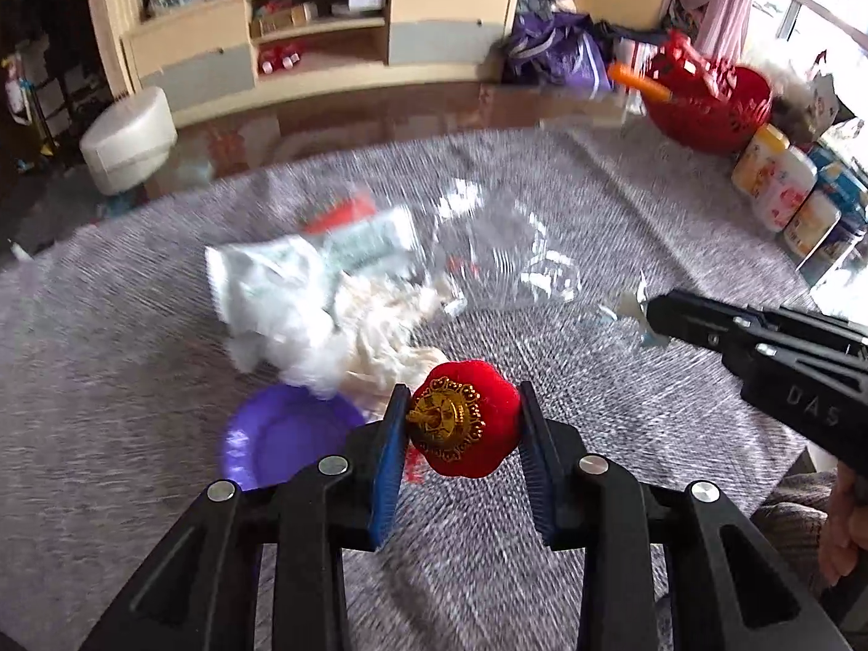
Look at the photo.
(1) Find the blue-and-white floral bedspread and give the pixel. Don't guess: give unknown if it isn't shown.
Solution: unknown
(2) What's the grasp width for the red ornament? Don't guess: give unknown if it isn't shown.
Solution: 3.3 cm.
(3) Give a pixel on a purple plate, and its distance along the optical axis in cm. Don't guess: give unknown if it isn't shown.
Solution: <286, 439>, 16.8 cm
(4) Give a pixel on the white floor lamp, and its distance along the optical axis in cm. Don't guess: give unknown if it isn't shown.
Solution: unknown
